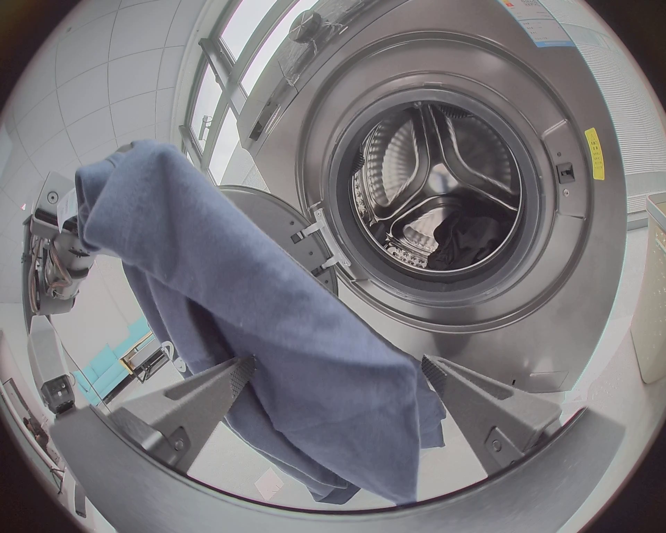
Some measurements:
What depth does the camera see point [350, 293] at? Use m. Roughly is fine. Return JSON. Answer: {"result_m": 0.41}
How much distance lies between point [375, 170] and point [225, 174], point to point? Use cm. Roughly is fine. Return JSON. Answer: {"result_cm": 215}
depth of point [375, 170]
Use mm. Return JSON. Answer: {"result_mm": 473}
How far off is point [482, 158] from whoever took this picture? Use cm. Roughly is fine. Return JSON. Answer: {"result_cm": 32}
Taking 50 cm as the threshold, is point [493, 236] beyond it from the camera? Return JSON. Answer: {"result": false}
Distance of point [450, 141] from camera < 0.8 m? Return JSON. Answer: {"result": true}
